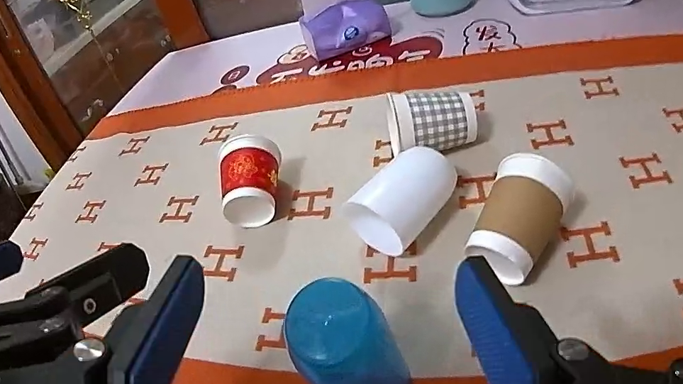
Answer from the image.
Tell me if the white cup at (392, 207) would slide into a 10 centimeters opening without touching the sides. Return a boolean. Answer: True
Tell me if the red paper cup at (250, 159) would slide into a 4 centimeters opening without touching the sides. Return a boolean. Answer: False
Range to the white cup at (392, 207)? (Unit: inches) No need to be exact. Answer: 14 inches
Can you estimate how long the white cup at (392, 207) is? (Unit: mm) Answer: 105 millimeters
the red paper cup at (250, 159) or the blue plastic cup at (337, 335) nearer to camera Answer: The blue plastic cup
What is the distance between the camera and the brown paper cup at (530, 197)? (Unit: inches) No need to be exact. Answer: 12 inches
